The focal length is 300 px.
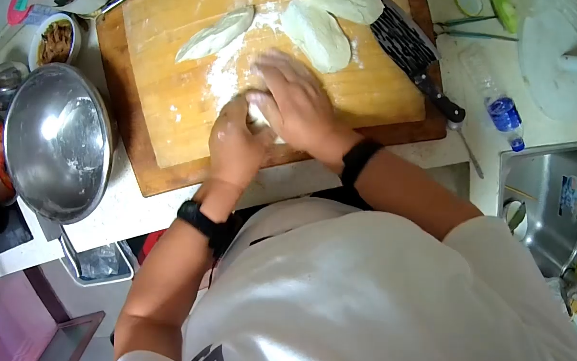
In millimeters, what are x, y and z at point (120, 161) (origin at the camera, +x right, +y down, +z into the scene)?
(-327, -48, 510)

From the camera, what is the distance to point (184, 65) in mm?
423

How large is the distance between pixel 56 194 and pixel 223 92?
420 mm

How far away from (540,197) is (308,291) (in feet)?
3.354

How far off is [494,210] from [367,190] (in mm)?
399

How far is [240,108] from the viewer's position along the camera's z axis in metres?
0.380

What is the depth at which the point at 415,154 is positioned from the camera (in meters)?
0.506

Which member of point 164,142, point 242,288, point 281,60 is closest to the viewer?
point 242,288

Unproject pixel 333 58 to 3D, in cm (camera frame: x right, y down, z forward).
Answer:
(6.5, -18.2, 40.7)

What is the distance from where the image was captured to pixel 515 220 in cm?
74.9

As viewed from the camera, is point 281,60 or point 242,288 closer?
point 242,288

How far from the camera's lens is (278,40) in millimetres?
418

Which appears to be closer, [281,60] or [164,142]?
[281,60]

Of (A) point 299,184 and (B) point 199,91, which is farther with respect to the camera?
(A) point 299,184

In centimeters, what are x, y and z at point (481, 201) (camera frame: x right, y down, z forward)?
(41.9, 3.0, 54.3)

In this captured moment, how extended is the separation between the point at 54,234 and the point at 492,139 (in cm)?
101.5

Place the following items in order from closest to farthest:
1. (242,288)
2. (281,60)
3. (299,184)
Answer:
(242,288) → (281,60) → (299,184)

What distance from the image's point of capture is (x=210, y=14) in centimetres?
40.1

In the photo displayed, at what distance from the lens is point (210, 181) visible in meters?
0.351

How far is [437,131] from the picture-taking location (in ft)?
1.548

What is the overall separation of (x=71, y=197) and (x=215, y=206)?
39.3 centimetres

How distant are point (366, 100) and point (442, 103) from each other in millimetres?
127

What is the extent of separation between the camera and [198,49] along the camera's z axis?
0.383m
